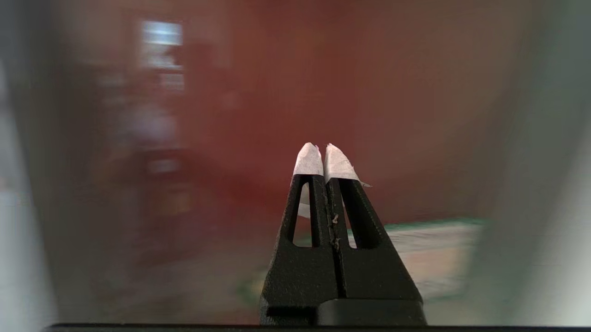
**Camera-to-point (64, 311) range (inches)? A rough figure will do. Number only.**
12

